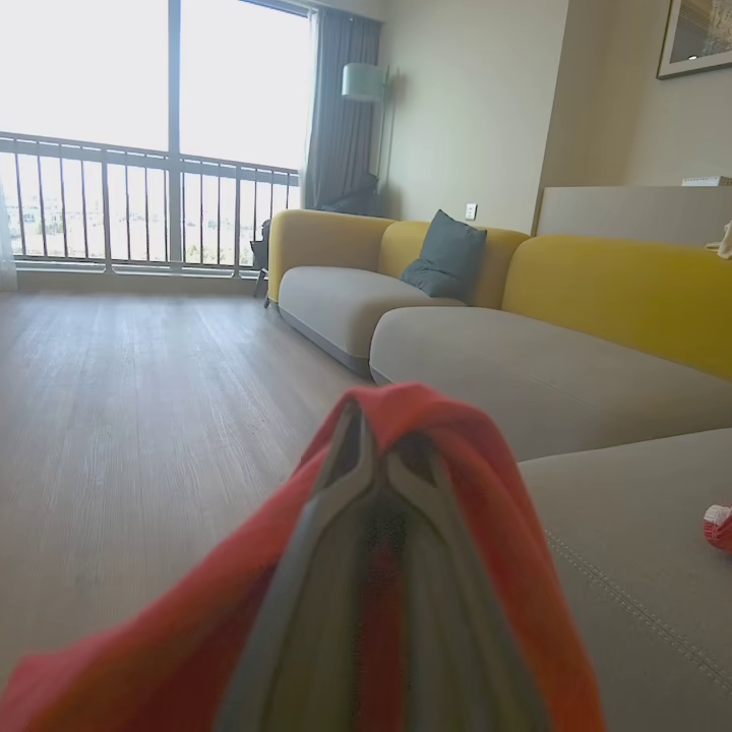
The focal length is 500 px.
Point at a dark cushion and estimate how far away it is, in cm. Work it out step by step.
Position in the image: (441, 272)
Edge pixels: (430, 296), (466, 225)
Size in the image = √((466 − 430)² + (296 − 225)²) = 80 px
Real size ≈ 31.4 cm
Distance from the camera = focal length × real size / size in the image = 500 × 31.4 / 80 = 196.2 cm
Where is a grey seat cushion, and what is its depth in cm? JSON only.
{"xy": [726, 652], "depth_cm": 38.3}
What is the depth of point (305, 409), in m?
1.573
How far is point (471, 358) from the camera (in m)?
1.259
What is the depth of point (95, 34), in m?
2.645
